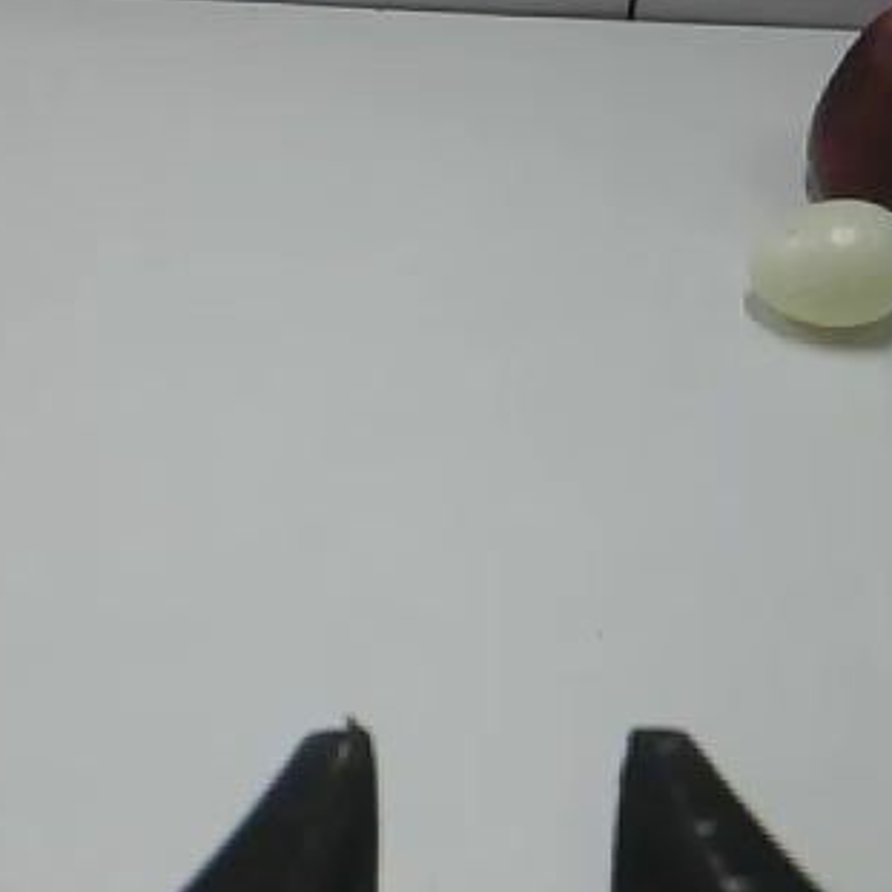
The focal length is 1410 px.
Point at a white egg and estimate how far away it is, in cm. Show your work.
Pixel: (838, 268)
Opposite edges: (834, 202), (834, 325)
Size in pixels = 325 - 202 = 123 px
Real size ≈ 4.2 cm
Depth = focal length · real size / size in pixels = 1410 · 4.2 / 123 = 48.1 cm
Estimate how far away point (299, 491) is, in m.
0.436
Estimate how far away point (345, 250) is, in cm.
51.8
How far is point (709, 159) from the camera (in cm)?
57.2
